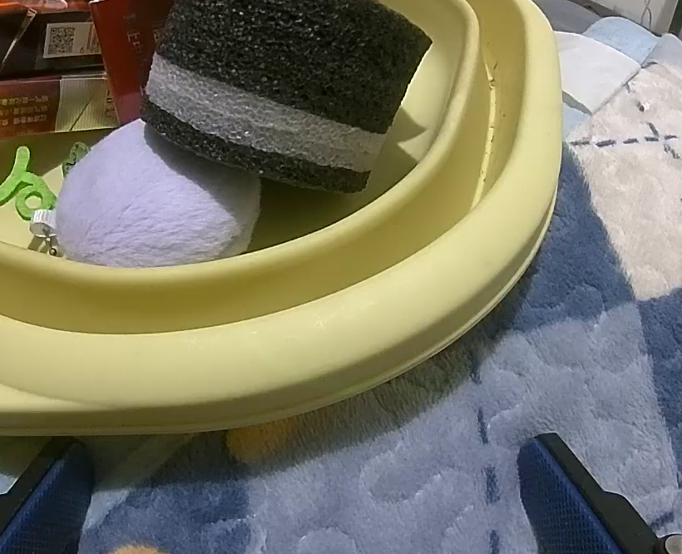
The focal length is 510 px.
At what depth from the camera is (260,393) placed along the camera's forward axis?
79mm

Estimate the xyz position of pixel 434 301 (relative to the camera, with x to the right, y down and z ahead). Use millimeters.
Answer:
(16, 4, 87)

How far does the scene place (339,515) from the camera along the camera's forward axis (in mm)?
96

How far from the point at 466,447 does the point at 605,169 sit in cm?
11.5

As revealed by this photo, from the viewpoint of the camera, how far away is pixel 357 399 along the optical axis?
4.39 inches

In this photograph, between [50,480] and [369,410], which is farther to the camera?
[369,410]

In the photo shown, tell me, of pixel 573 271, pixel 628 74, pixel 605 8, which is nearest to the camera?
pixel 573 271

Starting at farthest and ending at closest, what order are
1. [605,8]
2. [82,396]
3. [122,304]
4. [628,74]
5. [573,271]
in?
[605,8] → [628,74] → [573,271] → [122,304] → [82,396]

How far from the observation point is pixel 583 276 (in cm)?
13.3

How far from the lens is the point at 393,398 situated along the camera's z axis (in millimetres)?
112

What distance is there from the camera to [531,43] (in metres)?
0.14

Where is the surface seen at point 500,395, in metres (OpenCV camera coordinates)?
(0.037, 0.027, 0.112)

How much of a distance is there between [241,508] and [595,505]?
2.74 inches

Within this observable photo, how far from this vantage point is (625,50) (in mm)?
216

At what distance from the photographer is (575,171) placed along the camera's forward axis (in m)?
0.16

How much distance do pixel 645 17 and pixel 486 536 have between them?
2.09 metres

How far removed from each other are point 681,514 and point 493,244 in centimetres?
8.1

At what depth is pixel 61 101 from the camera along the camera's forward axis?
152 millimetres

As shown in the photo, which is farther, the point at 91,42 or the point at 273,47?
the point at 91,42

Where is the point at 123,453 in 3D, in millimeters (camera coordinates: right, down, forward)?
(-49, 40, 102)

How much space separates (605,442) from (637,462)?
1.0 cm

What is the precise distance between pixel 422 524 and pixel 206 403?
0.172 ft
